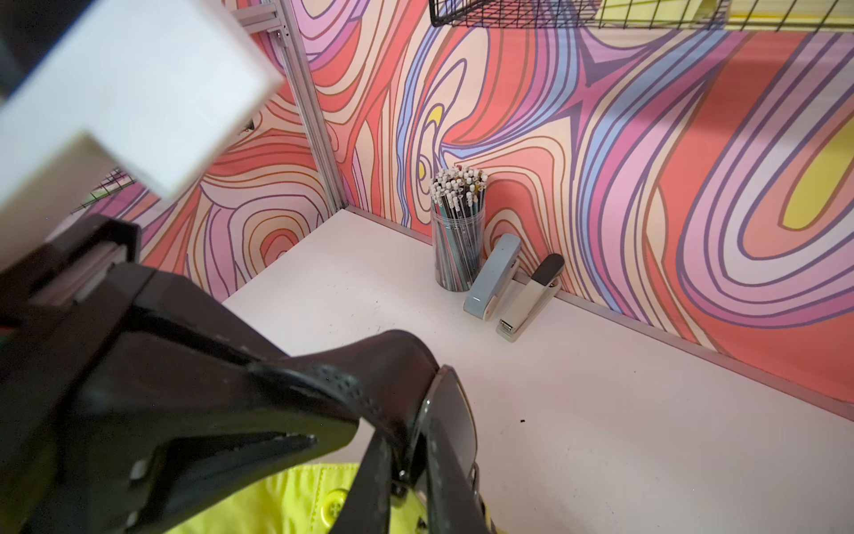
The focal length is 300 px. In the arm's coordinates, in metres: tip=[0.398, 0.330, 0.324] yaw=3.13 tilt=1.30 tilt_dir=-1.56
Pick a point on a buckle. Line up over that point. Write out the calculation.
Buckle: pixel (456, 416)
Where the gripper would land: (414, 436)
Gap right in the image ~ 0.015 m
Gap up in the image ~ 0.014 m
Image right, in the arm's axes = (cos(yaw), sin(yaw)) = (cos(3.13), sin(3.13)) = (-1.000, 0.012)
Image up, in the arm's axes = (-sin(yaw), cos(yaw)) = (-0.012, -1.000)
Move = gap right * image right + gap up * image up = 0.015 * (-1.000, 0.012) + 0.014 * (-0.012, -1.000) = (-0.015, -0.014) m
New position = tip + move = (0.398, 0.330) + (-0.015, -0.014) = (0.383, 0.316) m
Length of the move = sqrt((-0.015)**2 + (-0.014)**2) = 0.021 m
Lined up already (within 0.02 m)? 0.021 >= 0.02, so no
